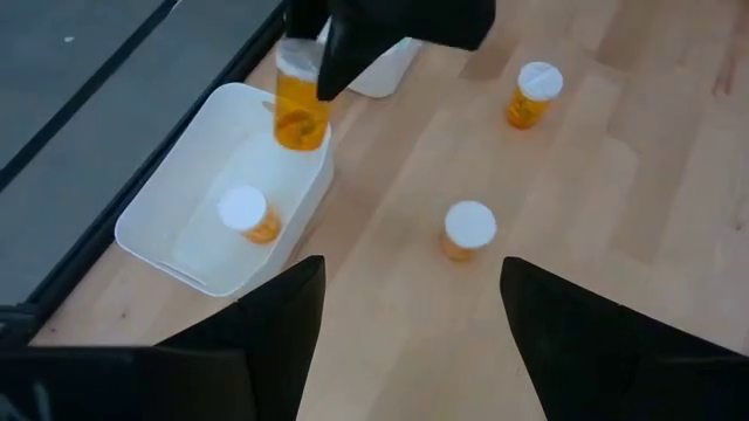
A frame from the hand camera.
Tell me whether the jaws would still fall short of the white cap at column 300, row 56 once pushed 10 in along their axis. nope
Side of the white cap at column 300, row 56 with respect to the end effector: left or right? left
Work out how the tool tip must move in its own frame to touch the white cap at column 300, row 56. left: 2.5 in / up: 2.7 in / forward: 7.0 in
